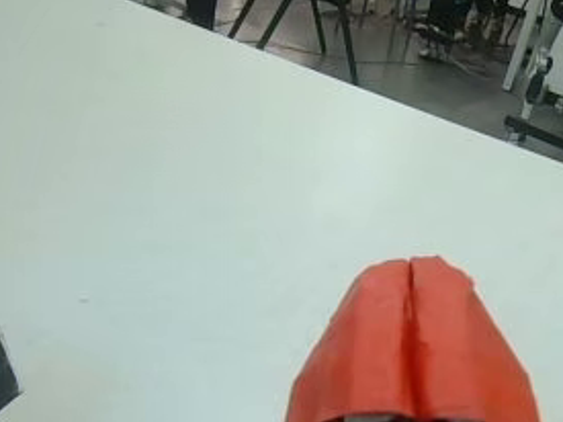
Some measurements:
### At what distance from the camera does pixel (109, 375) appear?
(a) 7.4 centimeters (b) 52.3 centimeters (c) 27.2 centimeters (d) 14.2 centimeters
c

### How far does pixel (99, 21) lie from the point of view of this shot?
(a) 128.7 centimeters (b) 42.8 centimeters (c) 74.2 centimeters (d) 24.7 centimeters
c

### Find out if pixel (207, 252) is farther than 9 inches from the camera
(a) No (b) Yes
b

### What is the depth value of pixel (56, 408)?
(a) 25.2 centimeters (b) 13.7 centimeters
a

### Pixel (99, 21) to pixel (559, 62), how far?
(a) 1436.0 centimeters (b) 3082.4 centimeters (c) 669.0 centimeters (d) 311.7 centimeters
d

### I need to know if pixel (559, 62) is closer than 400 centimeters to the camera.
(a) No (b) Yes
b

